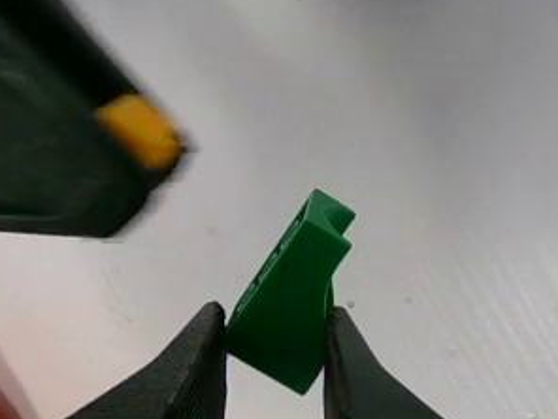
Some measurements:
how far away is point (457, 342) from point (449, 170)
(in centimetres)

Roughly 6.2 centimetres

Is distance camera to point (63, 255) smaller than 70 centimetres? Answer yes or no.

Yes

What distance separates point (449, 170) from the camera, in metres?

Roughly 0.243 metres

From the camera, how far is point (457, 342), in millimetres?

Roughly 257 millimetres

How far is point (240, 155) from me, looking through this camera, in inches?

Roughly 11.0 inches

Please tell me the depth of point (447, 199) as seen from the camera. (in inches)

Roughly 9.7 inches

